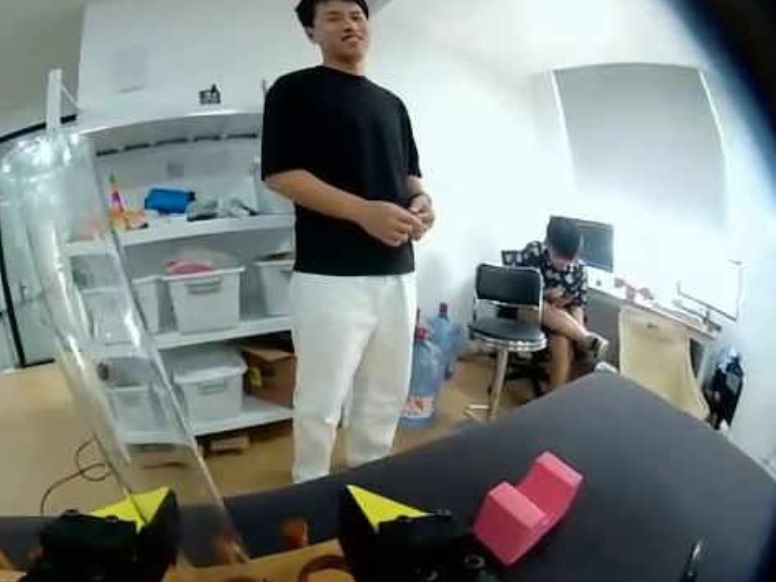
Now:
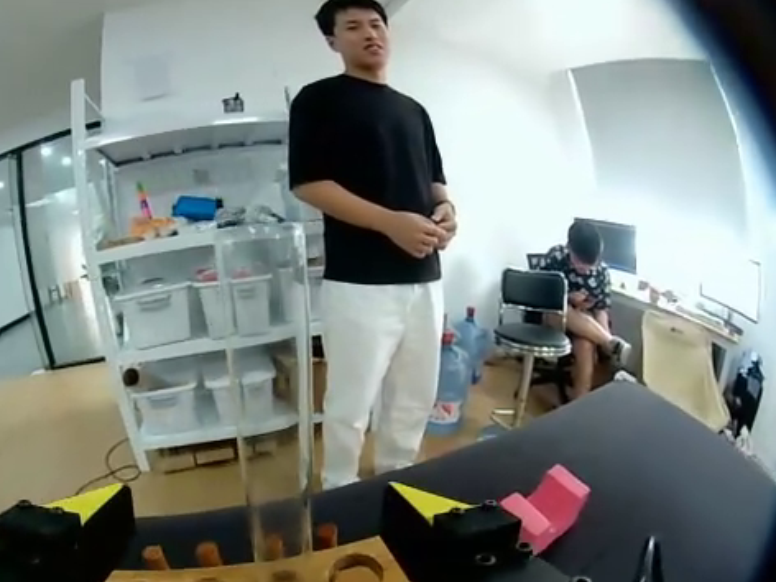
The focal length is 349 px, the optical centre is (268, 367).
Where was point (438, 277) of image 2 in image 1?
[411, 269]
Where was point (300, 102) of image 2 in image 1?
[275, 92]
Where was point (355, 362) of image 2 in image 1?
[327, 355]
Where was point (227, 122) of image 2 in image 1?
[203, 114]
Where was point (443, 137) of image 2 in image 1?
[419, 131]
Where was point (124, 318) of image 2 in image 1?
[93, 313]
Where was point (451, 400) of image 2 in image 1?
[423, 395]
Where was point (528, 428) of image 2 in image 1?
[503, 420]
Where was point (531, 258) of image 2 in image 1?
[506, 255]
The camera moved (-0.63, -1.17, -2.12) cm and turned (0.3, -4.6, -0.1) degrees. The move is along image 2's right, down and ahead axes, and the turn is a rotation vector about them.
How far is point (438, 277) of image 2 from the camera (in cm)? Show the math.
Same point in image 1: (411, 269)
Lens distortion: too large to triangulate
Estimated depth: about 87.5 cm
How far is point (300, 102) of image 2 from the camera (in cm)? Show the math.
Same point in image 1: (275, 92)
Lens distortion: too large to triangulate
Estimated depth: about 71.3 cm
